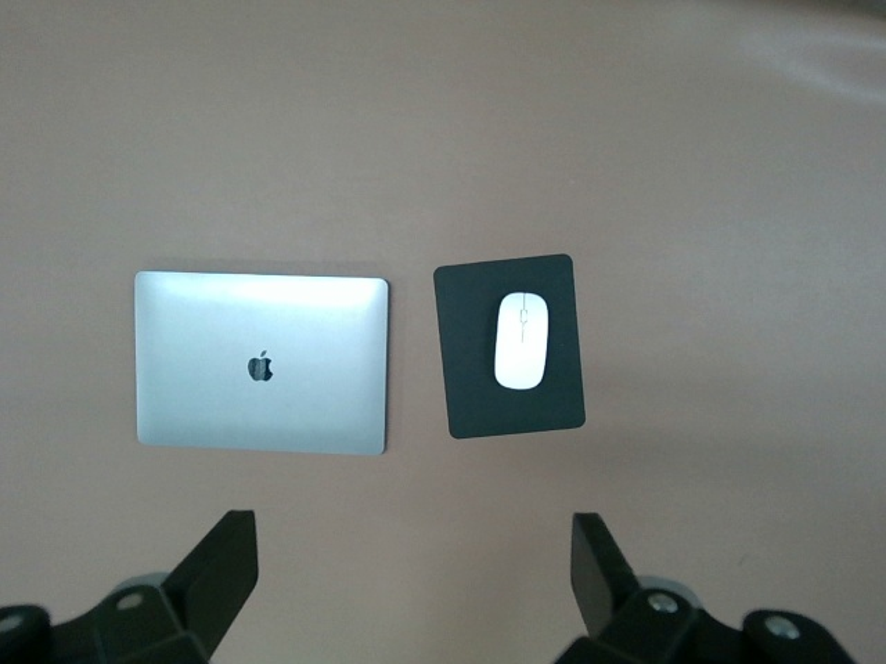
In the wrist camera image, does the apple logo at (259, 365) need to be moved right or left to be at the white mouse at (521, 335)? right
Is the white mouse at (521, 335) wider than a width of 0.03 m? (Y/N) Y
